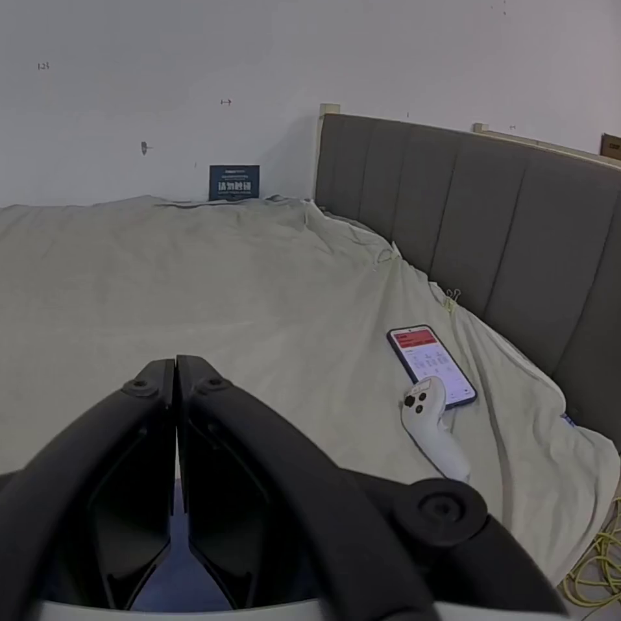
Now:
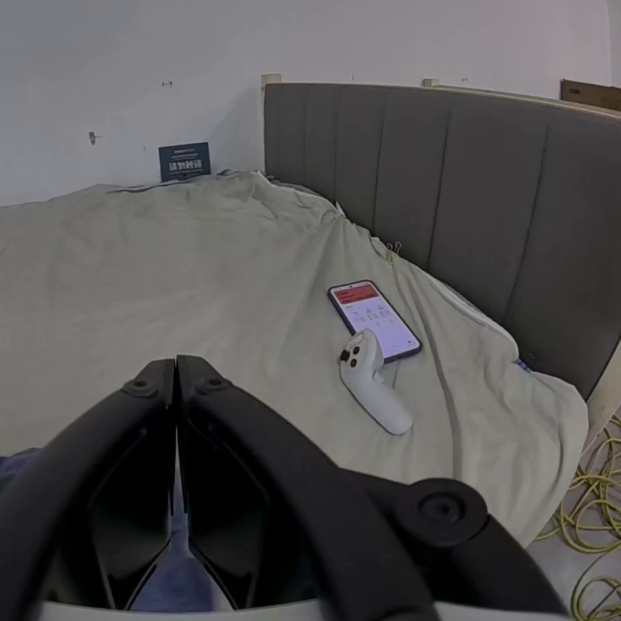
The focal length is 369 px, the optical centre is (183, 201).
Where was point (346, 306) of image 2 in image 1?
[406, 350]
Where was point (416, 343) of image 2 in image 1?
[472, 392]
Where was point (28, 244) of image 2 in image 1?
[74, 249]
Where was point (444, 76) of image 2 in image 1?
[493, 122]
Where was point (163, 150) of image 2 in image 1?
[214, 169]
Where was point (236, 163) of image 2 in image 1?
[285, 189]
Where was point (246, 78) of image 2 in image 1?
[305, 105]
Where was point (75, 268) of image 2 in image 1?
[126, 282]
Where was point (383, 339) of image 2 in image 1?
[447, 387]
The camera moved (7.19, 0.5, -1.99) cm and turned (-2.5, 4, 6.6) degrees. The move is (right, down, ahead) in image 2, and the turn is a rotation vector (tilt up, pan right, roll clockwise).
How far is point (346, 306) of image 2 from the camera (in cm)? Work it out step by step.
Match in image 1: (406, 350)
Lens distortion: too large to triangulate
Depth ~ 48.6 cm
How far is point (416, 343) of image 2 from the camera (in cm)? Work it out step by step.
Match in image 1: (472, 392)
Lens distortion: too large to triangulate
Depth ~ 39.0 cm
